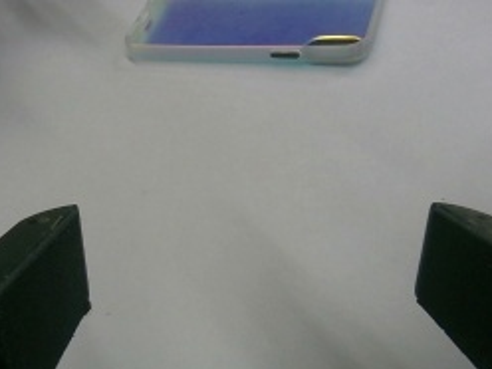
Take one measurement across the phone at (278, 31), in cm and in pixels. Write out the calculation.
Actual size: about 15.3 cm
Opposite edges: (129, 31), (373, 31)
Apparent size = 373 - 129 = 244 px
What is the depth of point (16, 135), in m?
0.253
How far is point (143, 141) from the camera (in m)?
0.226
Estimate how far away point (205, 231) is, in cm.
18.7
